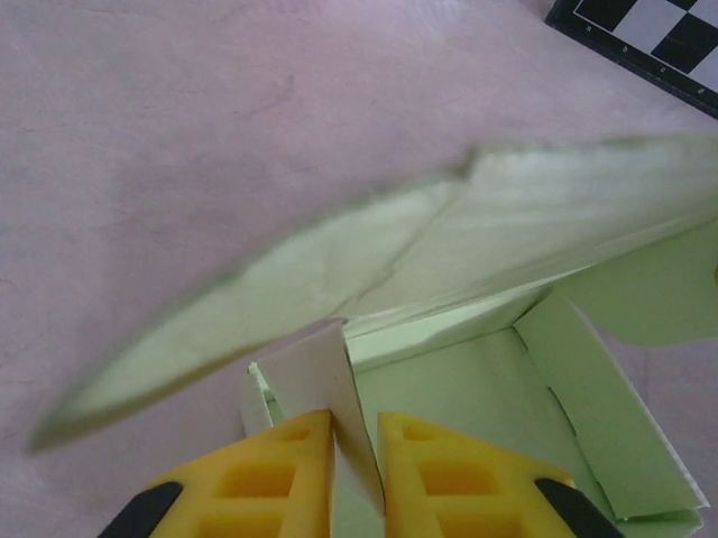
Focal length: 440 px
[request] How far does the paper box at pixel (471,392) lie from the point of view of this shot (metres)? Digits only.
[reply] 0.206
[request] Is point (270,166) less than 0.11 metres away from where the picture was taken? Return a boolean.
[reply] False
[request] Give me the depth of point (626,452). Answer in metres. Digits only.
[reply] 0.179
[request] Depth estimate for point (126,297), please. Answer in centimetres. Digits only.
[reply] 19.3
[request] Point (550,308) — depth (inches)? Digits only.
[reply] 8.0
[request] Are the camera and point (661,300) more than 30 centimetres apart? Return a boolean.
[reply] False
